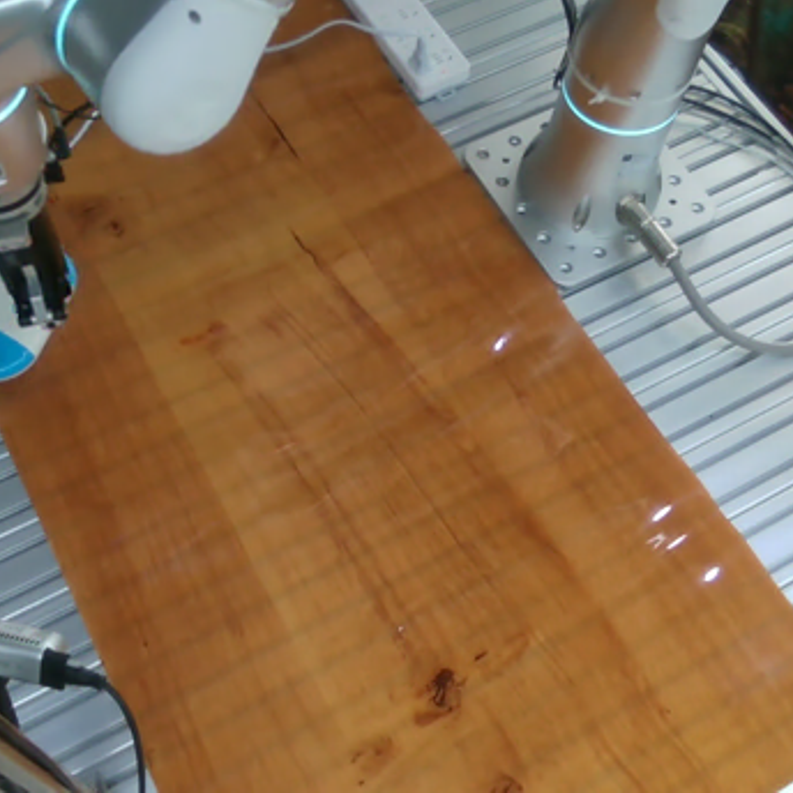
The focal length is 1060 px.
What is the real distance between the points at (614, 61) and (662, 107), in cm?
8.1
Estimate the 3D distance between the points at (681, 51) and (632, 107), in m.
0.075
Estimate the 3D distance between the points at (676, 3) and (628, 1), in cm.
5.1
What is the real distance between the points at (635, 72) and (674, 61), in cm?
3.6
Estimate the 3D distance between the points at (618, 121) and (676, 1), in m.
0.165
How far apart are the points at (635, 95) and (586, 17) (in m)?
0.089
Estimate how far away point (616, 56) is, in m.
1.002
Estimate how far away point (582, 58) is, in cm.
104.3
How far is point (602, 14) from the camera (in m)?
0.992
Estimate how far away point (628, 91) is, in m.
1.029
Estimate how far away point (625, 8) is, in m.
0.962
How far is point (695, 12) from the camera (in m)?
0.938
